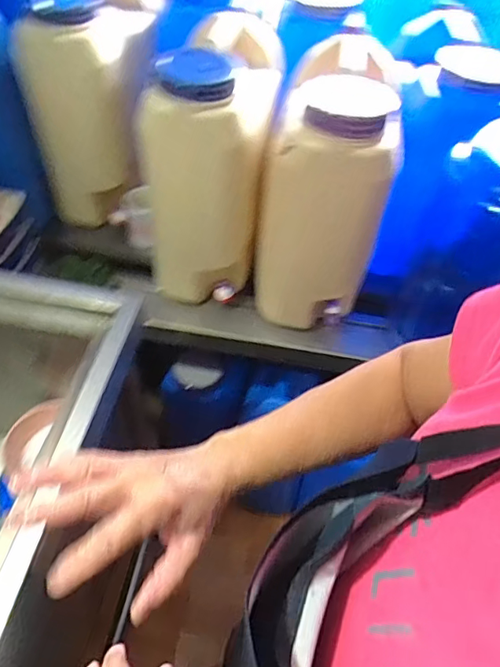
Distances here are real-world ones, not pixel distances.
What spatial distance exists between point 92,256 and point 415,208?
66.8 centimetres

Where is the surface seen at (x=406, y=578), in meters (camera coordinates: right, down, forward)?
(0.083, 0.131, 0.269)

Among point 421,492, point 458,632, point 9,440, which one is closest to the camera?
point 458,632

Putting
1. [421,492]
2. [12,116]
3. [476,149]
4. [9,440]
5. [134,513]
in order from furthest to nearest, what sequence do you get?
1. [12,116]
2. [9,440]
3. [476,149]
4. [134,513]
5. [421,492]

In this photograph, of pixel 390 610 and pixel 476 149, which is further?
pixel 476 149

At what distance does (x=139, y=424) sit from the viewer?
1.396 metres

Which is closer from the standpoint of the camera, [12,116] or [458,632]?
[458,632]

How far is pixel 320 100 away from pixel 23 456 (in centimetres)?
72.3

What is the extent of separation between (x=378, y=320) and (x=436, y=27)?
622mm

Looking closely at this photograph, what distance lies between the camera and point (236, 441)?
42.9 centimetres

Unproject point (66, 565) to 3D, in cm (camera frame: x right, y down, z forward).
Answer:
(-12.4, 15.6, 34.1)

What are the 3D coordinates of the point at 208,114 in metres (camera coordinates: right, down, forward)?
(-0.054, -0.287, 0.662)

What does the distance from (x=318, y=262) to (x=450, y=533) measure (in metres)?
0.641

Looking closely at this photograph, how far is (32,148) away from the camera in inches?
38.62

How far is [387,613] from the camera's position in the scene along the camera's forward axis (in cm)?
26.5

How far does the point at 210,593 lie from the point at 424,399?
3.817ft

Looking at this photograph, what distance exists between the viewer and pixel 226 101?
67.3 cm

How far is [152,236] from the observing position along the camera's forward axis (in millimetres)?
1086

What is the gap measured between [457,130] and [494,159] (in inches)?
3.90

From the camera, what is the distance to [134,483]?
365mm

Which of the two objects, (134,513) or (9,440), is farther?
(9,440)

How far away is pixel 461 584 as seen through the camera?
240mm

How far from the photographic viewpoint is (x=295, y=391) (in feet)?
3.932
